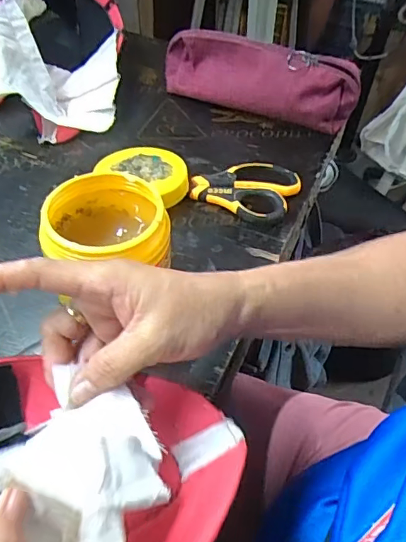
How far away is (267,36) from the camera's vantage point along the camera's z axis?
6.676ft

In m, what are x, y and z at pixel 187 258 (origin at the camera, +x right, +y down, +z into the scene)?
(-0.014, -0.011, 0.451)

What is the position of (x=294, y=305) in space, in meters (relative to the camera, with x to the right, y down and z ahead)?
(0.058, 0.022, 0.315)

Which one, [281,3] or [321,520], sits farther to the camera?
[281,3]

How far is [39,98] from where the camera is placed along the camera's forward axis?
0.542 metres

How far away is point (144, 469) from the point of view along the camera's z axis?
22.5 cm

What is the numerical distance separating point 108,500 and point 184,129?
0.462 metres

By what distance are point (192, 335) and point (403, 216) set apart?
97.8cm

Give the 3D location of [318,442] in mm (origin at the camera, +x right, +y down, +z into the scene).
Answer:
(97, 145, 418)

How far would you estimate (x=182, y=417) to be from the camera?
1.037 feet

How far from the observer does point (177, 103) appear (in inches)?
24.38

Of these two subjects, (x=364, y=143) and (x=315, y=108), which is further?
(x=364, y=143)

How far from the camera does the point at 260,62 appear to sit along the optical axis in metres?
0.570

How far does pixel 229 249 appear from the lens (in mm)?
461

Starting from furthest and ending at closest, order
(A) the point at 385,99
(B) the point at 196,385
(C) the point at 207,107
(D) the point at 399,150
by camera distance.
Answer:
(A) the point at 385,99 > (D) the point at 399,150 > (C) the point at 207,107 > (B) the point at 196,385

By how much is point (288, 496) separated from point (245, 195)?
0.906 ft

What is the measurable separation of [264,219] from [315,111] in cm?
17.1

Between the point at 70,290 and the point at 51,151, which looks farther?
the point at 51,151

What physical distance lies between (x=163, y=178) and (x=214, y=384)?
0.700ft

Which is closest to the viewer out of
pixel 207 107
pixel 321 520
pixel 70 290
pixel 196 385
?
pixel 70 290

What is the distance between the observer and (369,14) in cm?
186.6

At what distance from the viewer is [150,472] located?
225 mm

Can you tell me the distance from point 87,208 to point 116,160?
4.30 inches
